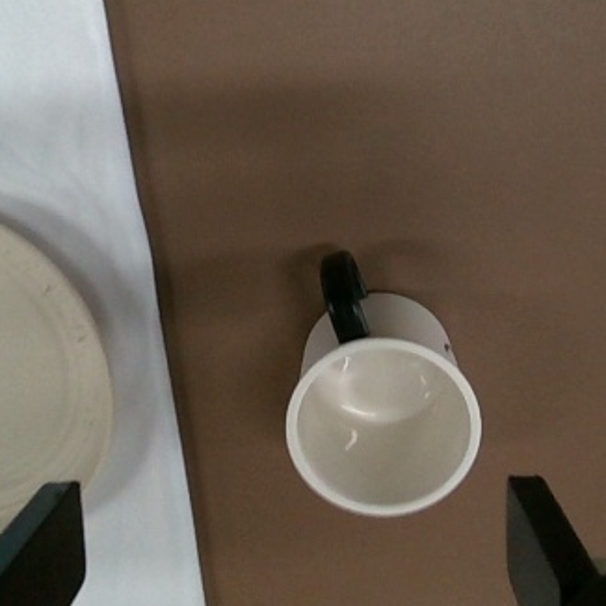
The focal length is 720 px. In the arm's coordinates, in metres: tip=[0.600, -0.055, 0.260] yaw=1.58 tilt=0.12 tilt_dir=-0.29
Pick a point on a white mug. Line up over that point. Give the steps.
White mug: pixel (382, 419)
Where the gripper would land: (334, 231)
Offset right in the picture ≈ 0.027 m
Offset up in the picture ≈ -0.116 m
Picture right, in the arm's axes = (cos(yaw), sin(yaw)) = (cos(1.58), sin(1.58)) = (-0.009, 1.000)
Picture up, in the arm's axes = (-sin(yaw), cos(yaw)) = (-1.000, -0.009)
Move = offset right × picture right + offset up × picture up = 0.027 × (-0.009, 1.000) + (-0.116) × (-1.000, -0.009) = (0.116, 0.028) m
Goal = tip + move = (0.600, -0.055) + (0.116, 0.028) = (0.716, -0.027) m
Length of the move = √(0.116² + 0.028²) = 0.119 m
Lined up to begin with (within 0.02 m)? 0.119 ≥ 0.02, so no
